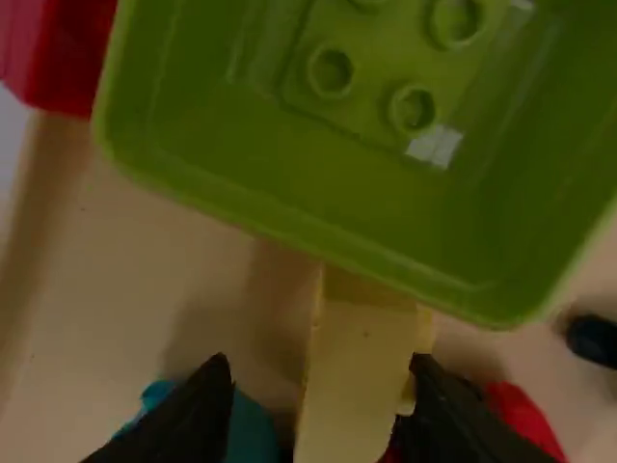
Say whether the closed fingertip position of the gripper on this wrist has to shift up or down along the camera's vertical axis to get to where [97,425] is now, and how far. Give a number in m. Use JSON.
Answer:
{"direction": "down", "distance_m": 0.034}

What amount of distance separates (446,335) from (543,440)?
0.035 meters

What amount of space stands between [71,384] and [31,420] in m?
0.024

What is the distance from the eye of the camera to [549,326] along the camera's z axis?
0.111 metres

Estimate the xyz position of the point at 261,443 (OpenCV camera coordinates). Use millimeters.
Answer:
(-17, 63, 113)

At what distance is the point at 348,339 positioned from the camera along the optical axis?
7.1 centimetres

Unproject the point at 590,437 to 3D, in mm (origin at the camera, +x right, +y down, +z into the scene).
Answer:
(90, 66, 123)

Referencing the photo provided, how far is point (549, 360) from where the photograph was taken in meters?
0.114

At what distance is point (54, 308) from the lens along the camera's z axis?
4.66 inches

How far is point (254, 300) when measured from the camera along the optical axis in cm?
11.4

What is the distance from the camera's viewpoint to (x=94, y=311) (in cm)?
11.8

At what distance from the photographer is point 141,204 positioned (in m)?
0.106

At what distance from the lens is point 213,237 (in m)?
0.108

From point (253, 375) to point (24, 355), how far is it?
0.077m

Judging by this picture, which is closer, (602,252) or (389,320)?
(389,320)

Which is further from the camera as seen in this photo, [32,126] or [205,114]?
[32,126]

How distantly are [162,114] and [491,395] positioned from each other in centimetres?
11.3

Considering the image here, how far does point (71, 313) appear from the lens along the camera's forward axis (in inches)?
4.67

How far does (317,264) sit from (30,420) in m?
0.120

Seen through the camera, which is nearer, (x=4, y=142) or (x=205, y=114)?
(x=205, y=114)

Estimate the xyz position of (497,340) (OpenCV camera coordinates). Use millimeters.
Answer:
(55, 32, 113)

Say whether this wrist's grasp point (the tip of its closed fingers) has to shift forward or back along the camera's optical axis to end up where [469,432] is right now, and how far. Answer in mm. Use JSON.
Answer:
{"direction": "back", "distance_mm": 37}

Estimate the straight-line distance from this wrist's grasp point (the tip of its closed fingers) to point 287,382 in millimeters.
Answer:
32

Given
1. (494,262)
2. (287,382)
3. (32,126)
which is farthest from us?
(287,382)

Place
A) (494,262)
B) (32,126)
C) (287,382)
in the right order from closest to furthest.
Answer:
1. (494,262)
2. (32,126)
3. (287,382)

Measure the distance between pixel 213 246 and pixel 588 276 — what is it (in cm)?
10.7

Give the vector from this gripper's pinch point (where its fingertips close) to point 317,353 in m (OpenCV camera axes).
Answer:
(0.000, -0.012, -0.022)
